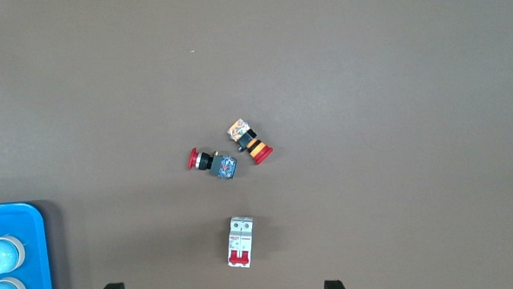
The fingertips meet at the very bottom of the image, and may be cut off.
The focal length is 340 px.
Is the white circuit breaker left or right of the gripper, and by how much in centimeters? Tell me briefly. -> Maybe 0.4cm to the right.
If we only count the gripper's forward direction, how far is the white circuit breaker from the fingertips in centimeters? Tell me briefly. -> 35.4cm forward.
